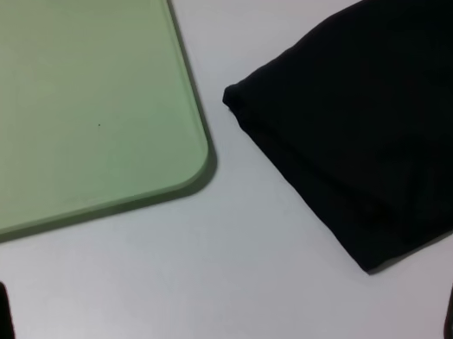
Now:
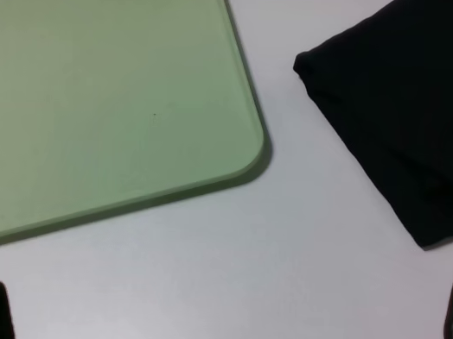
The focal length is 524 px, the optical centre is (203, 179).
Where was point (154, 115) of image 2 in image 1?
[99, 125]
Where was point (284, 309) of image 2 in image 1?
[227, 320]
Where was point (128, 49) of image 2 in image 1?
[73, 59]
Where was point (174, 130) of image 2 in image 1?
[119, 141]
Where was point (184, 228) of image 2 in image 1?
[128, 240]
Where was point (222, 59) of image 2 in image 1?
[168, 71]
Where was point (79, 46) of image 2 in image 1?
[22, 54]
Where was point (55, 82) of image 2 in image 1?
out of view
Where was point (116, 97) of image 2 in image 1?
[60, 107]
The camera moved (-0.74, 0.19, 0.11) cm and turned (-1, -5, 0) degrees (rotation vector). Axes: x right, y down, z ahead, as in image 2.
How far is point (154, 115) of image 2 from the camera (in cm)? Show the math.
In image 1: (99, 125)
Lens distortion: small
Without the rotation = (99, 125) rotated by (1, 5, 0) degrees = (146, 117)
Shift in x = 146 - 154 = -8 px, too small to triangulate
Estimated depth ≈ 45.6 cm
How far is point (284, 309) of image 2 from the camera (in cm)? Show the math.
In image 1: (227, 320)
Lens distortion: small
Without the rotation = (227, 320) rotated by (1, 5, 0) degrees = (273, 311)
Shift in x = 273 - 284 = -11 px
Pixels from centre = 273 - 203 = 70 px
Depth = (focal length · move right - pixels from centre · move ahead) / shift = (524 · (-0.74) - 70 · 0.11) / (-11) = (-387.76 - 7.7) / (-11) = -395.46 / (-11) = 36.0 cm
